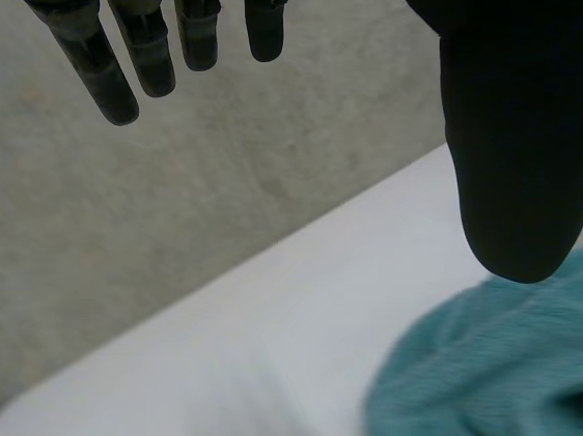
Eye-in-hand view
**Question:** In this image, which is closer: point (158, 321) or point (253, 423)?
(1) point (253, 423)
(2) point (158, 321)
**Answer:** (1)

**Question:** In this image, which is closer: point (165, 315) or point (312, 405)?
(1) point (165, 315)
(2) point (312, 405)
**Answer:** (2)

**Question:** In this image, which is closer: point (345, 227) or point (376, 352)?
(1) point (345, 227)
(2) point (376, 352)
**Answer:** (2)

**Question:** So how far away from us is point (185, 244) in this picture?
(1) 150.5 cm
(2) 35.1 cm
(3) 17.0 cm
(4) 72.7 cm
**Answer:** (4)

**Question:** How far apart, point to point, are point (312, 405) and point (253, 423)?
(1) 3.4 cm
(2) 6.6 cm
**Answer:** (2)

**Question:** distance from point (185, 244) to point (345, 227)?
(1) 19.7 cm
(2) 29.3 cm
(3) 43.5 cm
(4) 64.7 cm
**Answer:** (2)

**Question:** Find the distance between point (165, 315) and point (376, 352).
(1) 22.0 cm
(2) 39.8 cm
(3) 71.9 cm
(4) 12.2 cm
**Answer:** (2)

